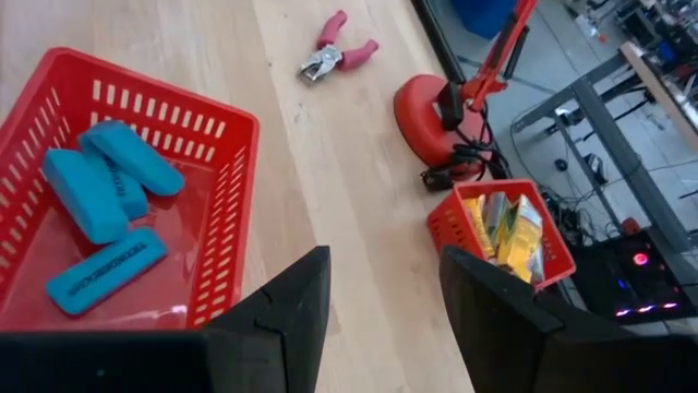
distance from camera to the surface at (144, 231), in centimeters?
About 20.6 centimeters.
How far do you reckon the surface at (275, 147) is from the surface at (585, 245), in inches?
About 96.0 inches.
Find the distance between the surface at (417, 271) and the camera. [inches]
About 13.0 inches.
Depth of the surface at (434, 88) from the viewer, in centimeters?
About 44.6 centimeters.
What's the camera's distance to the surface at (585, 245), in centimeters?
About 218.3 centimeters.
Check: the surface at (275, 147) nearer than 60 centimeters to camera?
Yes.
